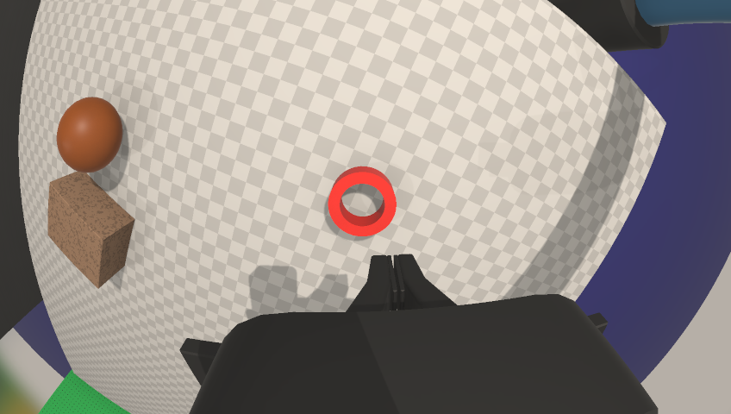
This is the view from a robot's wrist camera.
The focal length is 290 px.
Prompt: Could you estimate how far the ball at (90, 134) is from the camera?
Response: Approximately 15.0 cm.

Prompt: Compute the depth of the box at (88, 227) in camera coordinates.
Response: Approximately 17.9 cm.

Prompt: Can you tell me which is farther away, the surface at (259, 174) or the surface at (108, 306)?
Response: The surface at (108, 306).

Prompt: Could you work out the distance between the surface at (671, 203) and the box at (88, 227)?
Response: Approximately 250.4 cm.

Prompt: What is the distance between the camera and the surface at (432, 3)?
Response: Approximately 17.3 cm.

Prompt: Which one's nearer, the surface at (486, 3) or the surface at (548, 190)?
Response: The surface at (486, 3).

